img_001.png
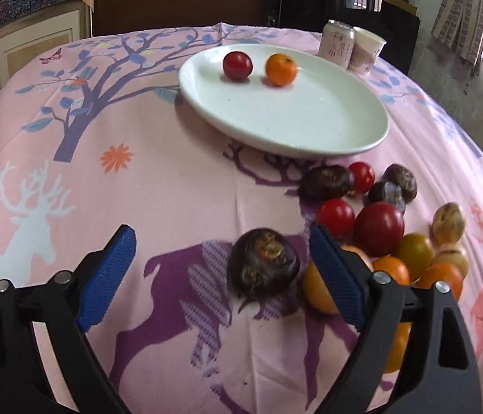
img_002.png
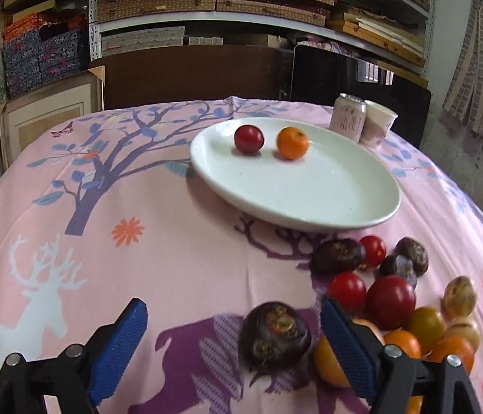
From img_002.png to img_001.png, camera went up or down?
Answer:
down
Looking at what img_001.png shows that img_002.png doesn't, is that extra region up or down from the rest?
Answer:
down
